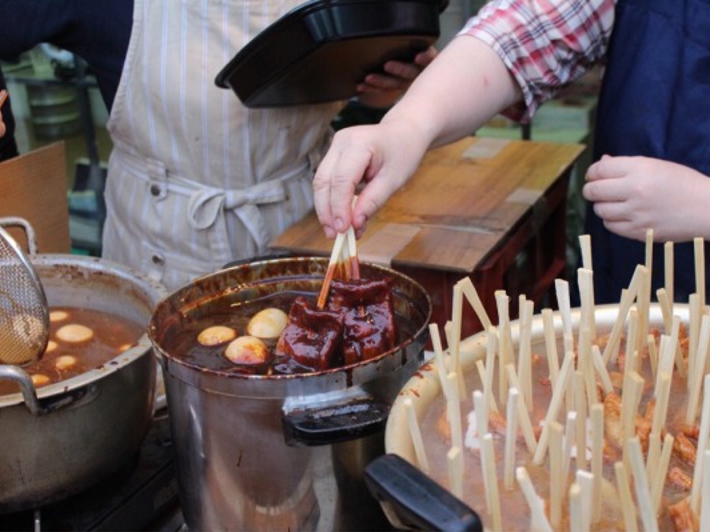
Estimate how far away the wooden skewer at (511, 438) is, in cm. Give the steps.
Opposite edges: (513, 387), (509, 489)
Actual span ≈ 10.1 cm
Apparent span = sqrt((513 - 509)^2 + (489 - 387)^2) = 102 px
Focal length ≈ 850 px
Distance = focal length * actual span / apparent span = 850 * 10.1 / 102 = 84.2 cm
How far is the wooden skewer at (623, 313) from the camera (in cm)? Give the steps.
Opposite edges: (641, 265), (605, 362)
Actual span ≈ 12.4 cm
Apparent span = sqrt((641 - 605)^2 + (362 - 265)^2) = 103 px
Distance = focal length * actual span / apparent span = 850 * 12.4 / 103 = 102.3 cm
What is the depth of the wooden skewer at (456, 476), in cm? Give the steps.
Opposite edges: (454, 446), (457, 497)
Actual span ≈ 4.7 cm
Apparent span = sqrt((457 - 454)^2 + (497 - 446)^2) = 51 px
Distance = focal length * actual span / apparent span = 850 * 4.7 / 51 = 78.3 cm
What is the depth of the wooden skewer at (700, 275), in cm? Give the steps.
Opposite edges: (699, 237), (701, 313)
Actual span ≈ 9.0 cm
Apparent span = sqrt((701 - 699)^2 + (313 - 237)^2) = 76 px
Distance = focal length * actual span / apparent span = 850 * 9.0 / 76 = 100.7 cm
